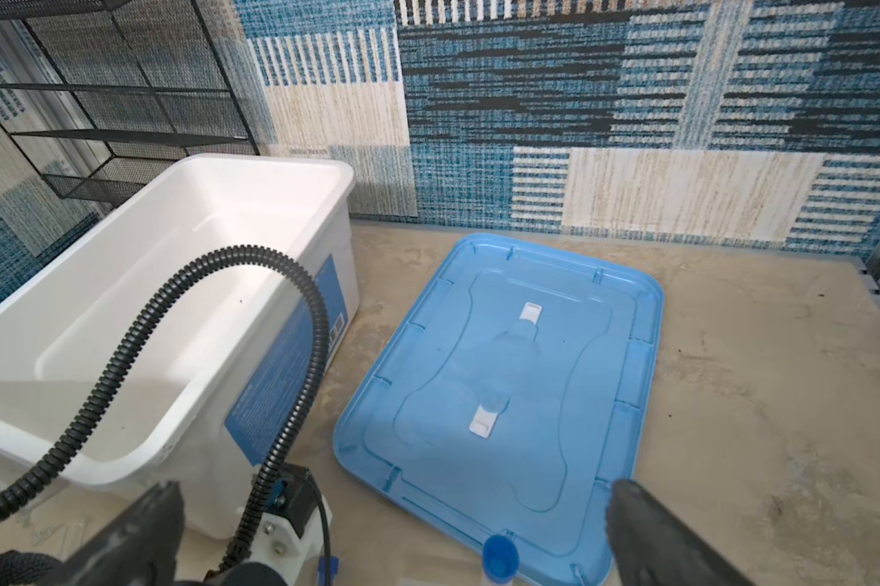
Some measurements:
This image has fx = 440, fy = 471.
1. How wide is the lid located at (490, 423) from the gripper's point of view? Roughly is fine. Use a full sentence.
In reality, the lid located at (490, 423) is 255 mm wide.
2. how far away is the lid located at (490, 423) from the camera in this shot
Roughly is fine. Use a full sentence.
From where the picture was taken, the lid located at (490, 423) is about 406 mm away.
